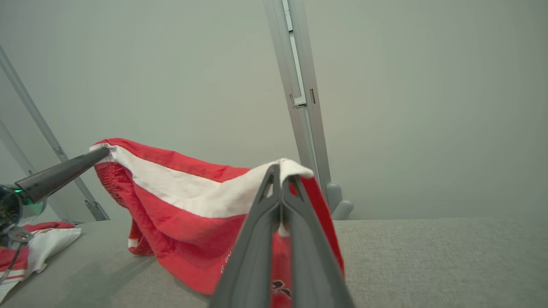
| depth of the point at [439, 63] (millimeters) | 345 |
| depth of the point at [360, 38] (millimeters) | 374 |
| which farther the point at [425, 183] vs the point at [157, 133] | point at [157, 133] |
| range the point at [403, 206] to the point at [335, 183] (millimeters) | 148 |
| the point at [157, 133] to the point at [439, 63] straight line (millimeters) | 667 |
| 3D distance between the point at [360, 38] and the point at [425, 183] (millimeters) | 308 |
